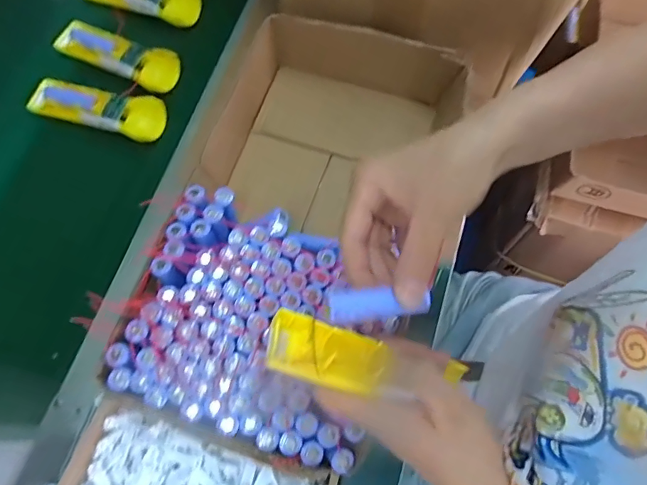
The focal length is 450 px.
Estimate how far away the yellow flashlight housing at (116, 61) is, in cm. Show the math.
Endpoints: (56, 37), (179, 78)
Actual size ≈ 16.2 cm
Apparent size = √((179 - 56)² + (78 - 37)²) = 130 px
Distance from the camera = focal length × actual size / apparent size = 450 × 16.2 / 130 = 56.1 cm
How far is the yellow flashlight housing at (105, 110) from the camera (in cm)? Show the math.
Endpoints: (33, 91), (166, 124)
Actual size ≈ 16.4 cm
Apparent size = √((166 - 33)² + (124 - 91)²) = 137 px
Distance from the camera = focal length × actual size / apparent size = 450 × 16.4 / 137 = 53.9 cm
